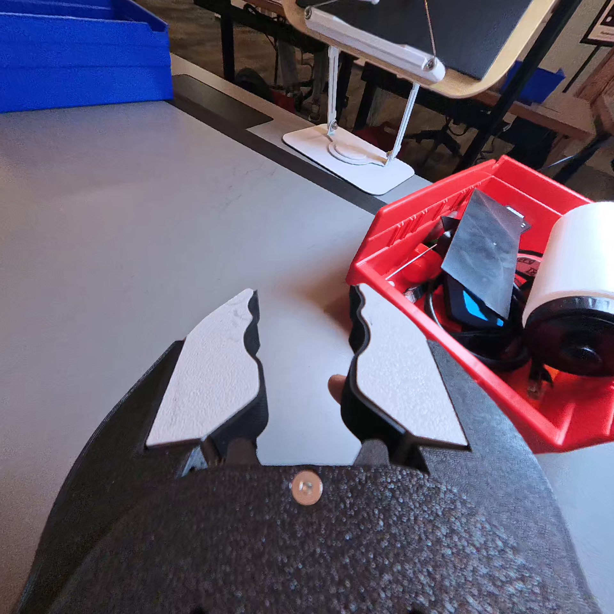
[request] Is it the spot at (x=177, y=291) or the spot at (x=287, y=59) that's farther from the camera?
[reply] spot at (x=287, y=59)
[request] Give me the range from the camera to the spot at (x=99, y=411). I need it in millimeters.
[reply] 183
[request] Which one is closer up, the spot at (x=175, y=42) or the spot at (x=139, y=372)?
[reply] spot at (x=139, y=372)
[request] How far is the spot at (x=333, y=242) from me, looking through this camera, in millimeters?
[reply] 339
[request] What distance separates the spot at (x=361, y=299) from the camera, in millimeters?
[reply] 114
[request] how far apart the spot at (x=175, y=42) and the spot at (x=287, y=59)
I need it in millimeters.
[reply] 1795
[request] Could you tell me how far apart the spot at (x=361, y=299) and the spot at (x=333, y=242) really are, in millimeters?
[reply] 239
